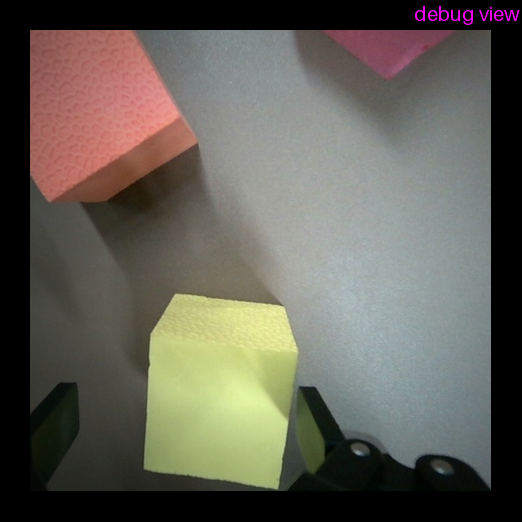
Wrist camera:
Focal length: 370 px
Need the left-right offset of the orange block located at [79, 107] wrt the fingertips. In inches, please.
1.4 left
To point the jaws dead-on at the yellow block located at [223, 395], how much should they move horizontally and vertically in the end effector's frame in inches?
0.6 right, then 0.4 up
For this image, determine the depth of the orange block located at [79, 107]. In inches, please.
5.1
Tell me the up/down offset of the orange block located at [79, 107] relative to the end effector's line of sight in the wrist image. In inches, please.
4.7 up
